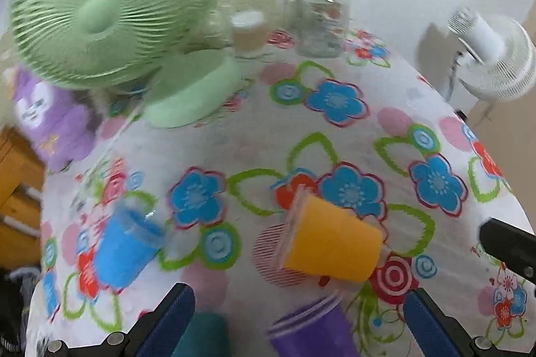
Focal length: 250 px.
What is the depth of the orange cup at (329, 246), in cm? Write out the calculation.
Real size ≈ 6.0 cm
Endpoints: (319, 276), (342, 208)
Apparent size = sqrt((342 - 319)^2 + (276 - 208)^2) = 72 px
Distance from the camera = focal length * real size / apparent size = 250 * 6.0 / 72 = 20.8 cm
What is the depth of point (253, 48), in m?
0.348
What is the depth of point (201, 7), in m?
0.164
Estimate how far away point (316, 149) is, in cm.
28.9
